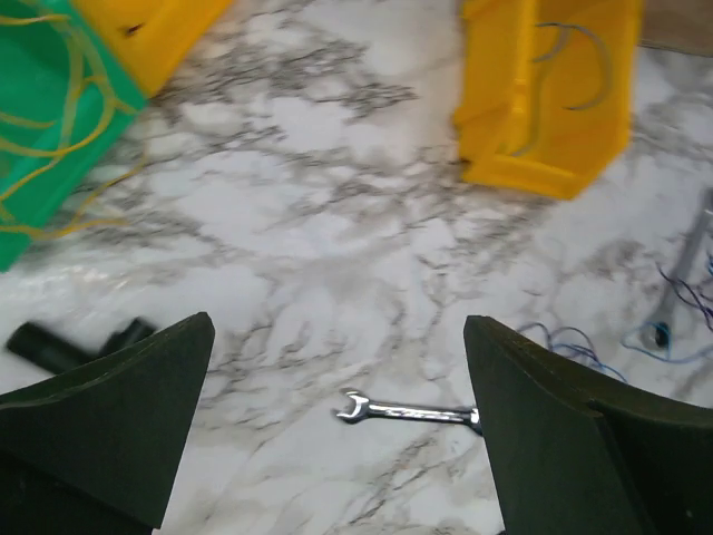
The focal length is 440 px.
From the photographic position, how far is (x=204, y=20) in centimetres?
26.0

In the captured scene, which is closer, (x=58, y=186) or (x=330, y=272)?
(x=58, y=186)

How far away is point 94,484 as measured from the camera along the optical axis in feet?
0.28

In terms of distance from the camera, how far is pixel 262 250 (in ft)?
0.98

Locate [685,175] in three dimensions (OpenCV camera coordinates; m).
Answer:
(0.387, -0.115, 0.512)

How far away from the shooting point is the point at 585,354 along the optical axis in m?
0.42

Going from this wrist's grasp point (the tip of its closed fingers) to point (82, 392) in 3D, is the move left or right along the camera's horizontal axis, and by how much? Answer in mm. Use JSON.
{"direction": "left", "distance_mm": 46}

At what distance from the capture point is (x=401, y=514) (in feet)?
1.09

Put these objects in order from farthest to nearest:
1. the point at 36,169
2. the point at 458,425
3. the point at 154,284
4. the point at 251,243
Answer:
the point at 458,425
the point at 251,243
the point at 154,284
the point at 36,169

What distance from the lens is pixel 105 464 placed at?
8.9cm

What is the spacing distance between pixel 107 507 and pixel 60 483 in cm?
1.8

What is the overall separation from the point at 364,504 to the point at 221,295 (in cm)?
18.6

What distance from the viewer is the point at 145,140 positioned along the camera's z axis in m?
0.27

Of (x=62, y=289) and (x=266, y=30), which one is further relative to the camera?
(x=266, y=30)

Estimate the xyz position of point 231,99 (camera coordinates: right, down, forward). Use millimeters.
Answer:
(-88, -118, 296)

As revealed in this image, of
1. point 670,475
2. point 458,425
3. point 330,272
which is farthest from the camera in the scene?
point 458,425

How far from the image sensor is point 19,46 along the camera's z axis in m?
0.24

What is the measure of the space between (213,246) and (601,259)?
37.6 cm

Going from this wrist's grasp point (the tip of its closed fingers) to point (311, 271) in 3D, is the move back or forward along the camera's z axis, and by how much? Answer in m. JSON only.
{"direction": "forward", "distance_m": 0.164}

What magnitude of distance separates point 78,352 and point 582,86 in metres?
0.43

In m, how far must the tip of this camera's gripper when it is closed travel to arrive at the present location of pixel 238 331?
0.16

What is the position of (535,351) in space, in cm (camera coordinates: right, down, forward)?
(4.4, 2.0, 10.8)

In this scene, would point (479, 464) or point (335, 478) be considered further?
point (479, 464)

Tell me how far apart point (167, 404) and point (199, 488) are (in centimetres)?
19.4

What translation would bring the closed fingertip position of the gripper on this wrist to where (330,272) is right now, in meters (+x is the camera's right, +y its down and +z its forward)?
(-0.015, -0.019, 0.170)

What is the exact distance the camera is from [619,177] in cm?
46.1

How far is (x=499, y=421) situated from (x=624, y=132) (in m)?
0.32
